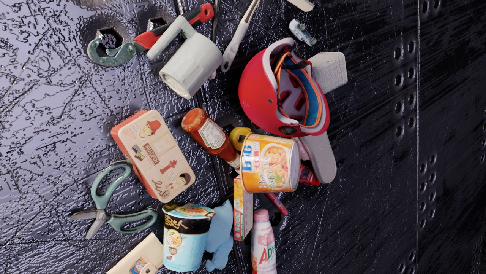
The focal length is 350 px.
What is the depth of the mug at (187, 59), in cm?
67.1
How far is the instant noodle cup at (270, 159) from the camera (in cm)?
81.6
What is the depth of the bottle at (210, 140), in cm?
77.6
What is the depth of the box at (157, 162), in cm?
67.5
